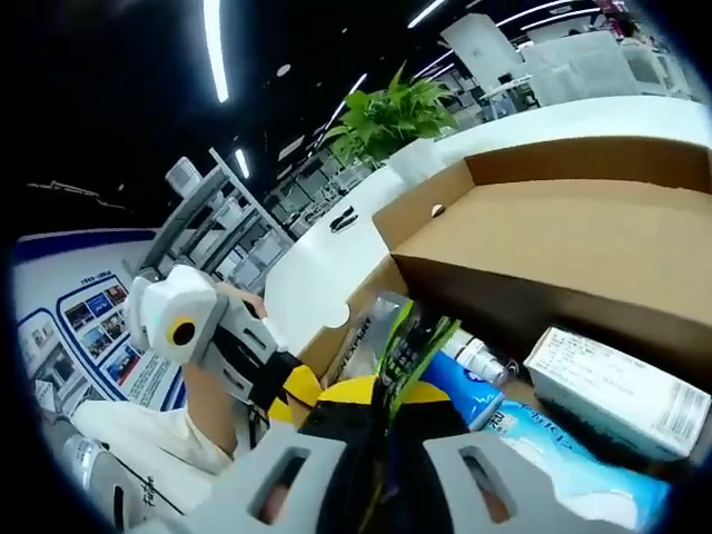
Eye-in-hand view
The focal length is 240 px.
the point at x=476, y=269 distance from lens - 129 mm
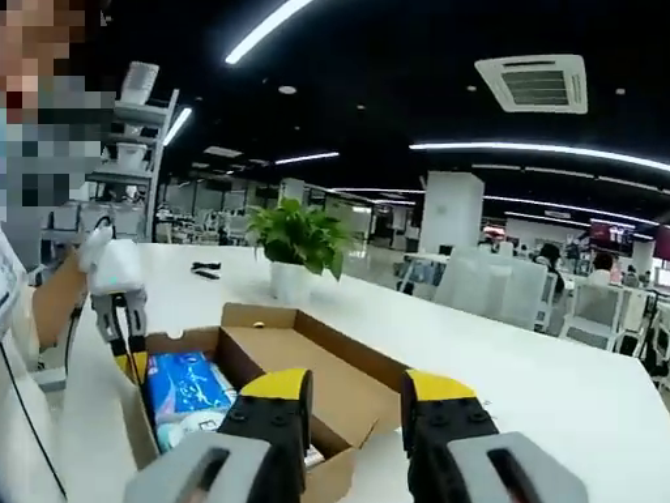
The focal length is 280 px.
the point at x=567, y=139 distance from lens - 2193 mm
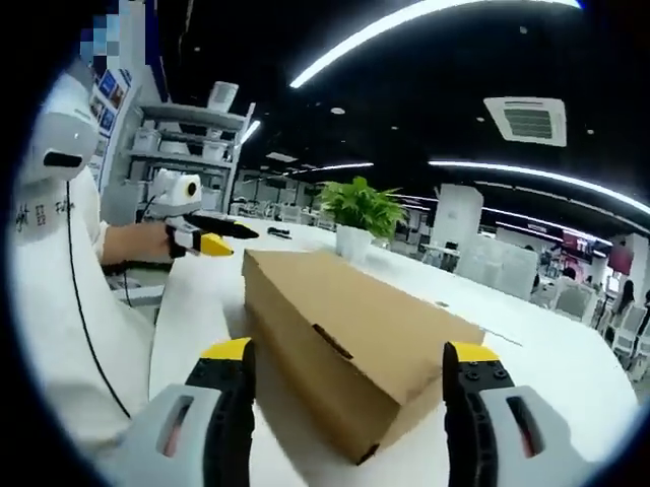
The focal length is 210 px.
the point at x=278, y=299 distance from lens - 188 mm
